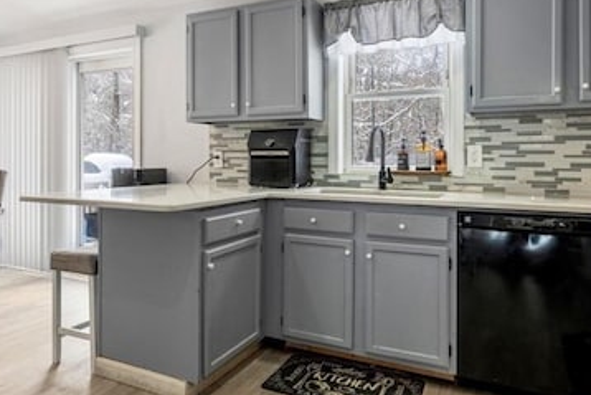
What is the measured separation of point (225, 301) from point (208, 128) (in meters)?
1.64

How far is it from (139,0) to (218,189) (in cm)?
190

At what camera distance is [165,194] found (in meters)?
2.42

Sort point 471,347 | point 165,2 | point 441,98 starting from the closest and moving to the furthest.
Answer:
point 471,347
point 441,98
point 165,2

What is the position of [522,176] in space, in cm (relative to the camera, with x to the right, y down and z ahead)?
(124, -13, 285)

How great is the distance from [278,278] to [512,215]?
124cm

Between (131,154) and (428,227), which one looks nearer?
(428,227)

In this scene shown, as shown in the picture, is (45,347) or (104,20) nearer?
(45,347)

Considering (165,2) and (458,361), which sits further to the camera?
(165,2)

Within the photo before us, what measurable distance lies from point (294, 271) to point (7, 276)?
3.10 meters

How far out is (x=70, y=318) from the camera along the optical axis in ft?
10.5

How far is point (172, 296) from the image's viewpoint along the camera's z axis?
2.22 meters

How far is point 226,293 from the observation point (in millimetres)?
2414

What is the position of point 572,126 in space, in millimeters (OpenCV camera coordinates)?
(1455, -393, 2746)

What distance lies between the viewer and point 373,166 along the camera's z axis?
324 cm

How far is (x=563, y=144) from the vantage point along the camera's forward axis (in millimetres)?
2770

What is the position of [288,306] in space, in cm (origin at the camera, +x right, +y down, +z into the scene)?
(-6, 61, 280)

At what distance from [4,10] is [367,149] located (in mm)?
3495

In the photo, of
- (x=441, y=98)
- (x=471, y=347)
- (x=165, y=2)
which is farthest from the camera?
(x=165, y=2)

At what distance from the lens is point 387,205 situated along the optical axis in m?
2.55

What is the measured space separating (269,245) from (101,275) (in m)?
0.95

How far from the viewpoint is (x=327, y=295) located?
271 cm

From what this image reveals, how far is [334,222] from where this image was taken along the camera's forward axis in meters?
2.66
